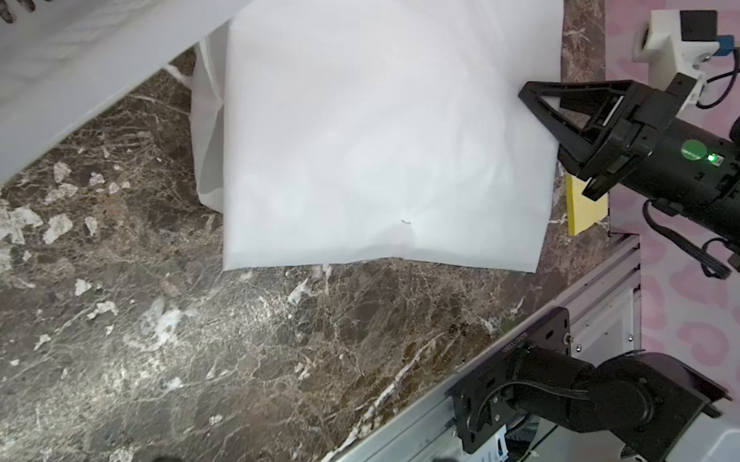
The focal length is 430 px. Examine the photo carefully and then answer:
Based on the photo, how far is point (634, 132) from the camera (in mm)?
341

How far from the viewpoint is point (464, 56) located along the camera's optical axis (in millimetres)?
321

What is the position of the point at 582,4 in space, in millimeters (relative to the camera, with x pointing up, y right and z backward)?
(241, 236, -530)

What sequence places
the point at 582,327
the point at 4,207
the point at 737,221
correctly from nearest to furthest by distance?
the point at 4,207 → the point at 737,221 → the point at 582,327

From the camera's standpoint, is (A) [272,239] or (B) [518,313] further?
(B) [518,313]

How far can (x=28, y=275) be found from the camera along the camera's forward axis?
0.605ft

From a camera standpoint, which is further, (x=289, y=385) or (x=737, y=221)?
(x=737, y=221)

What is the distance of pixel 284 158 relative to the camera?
227mm

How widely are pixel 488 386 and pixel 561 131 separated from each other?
9.10 inches

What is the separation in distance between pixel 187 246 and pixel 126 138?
0.064 m

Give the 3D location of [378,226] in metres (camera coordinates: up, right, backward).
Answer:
(0.002, 0.003, -0.277)

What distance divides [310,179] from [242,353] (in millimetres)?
115

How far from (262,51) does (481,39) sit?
0.647ft

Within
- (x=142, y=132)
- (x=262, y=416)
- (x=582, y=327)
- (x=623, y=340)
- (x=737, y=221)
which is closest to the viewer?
(x=142, y=132)

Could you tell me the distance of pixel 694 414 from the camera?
0.357 metres

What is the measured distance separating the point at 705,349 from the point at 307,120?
702mm

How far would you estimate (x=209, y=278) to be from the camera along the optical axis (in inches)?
9.70

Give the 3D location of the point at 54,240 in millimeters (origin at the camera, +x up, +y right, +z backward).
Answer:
(-4, -157, -191)

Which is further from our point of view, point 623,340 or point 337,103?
point 623,340

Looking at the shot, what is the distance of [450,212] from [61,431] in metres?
0.274

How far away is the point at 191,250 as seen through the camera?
238mm

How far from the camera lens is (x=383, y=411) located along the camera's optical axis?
14.07 inches

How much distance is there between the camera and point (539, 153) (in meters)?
0.395
